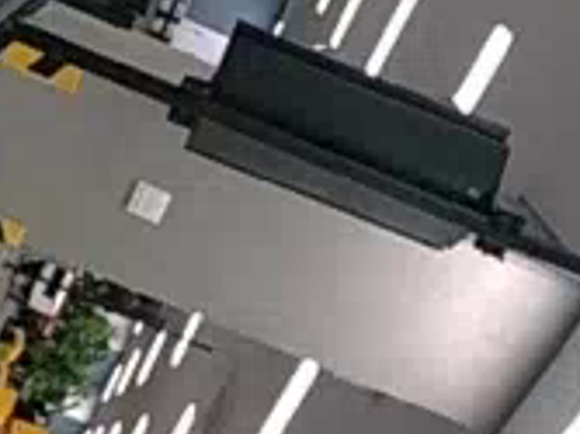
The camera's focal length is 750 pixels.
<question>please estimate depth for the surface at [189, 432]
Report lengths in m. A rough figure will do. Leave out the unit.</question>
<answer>6.0</answer>
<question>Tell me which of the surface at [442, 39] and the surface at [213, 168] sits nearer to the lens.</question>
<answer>surface at [213, 168]</answer>
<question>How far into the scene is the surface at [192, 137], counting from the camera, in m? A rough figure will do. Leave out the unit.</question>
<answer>1.7</answer>
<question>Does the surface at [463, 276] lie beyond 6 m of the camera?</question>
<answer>no</answer>
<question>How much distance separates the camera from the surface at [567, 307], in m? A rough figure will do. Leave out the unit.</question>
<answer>2.6</answer>
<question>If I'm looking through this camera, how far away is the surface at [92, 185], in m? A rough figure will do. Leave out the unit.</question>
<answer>2.4</answer>
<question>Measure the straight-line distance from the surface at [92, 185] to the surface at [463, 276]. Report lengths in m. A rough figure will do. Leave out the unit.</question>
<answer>1.3</answer>
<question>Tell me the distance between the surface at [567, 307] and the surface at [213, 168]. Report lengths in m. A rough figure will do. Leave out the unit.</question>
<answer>1.3</answer>
